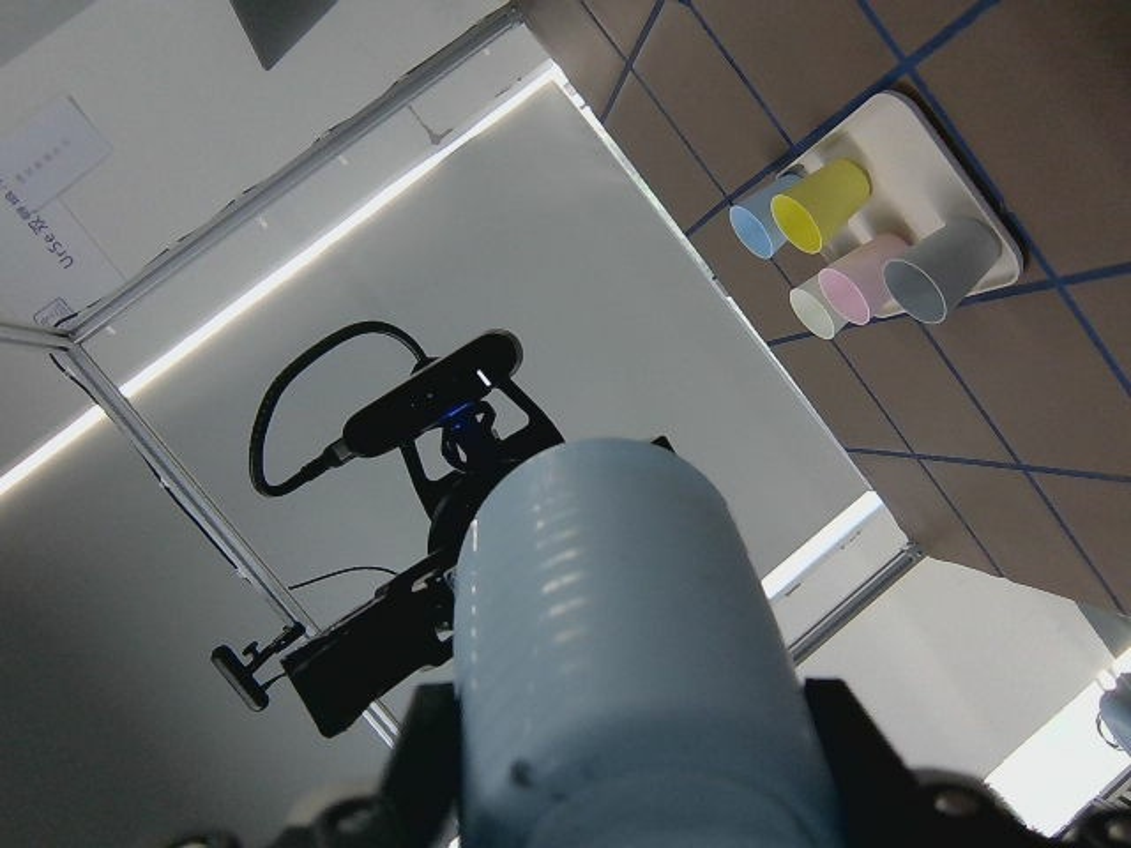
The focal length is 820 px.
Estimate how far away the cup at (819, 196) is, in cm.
87.5
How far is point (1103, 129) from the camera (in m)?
0.59
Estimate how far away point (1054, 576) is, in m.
1.12
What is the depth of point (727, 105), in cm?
101.7
